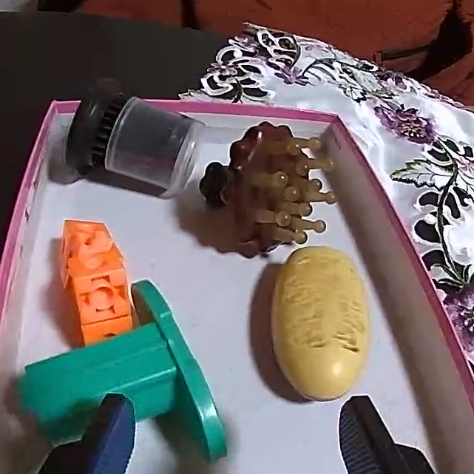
Of the rust cloth at (450, 42) and the brown knobbly brush at (265, 185), which is a longer way from the camera? Answer: the rust cloth
How far should the jaws open to grab the yellow oval case at (319, 299)? Answer: 4.2 cm
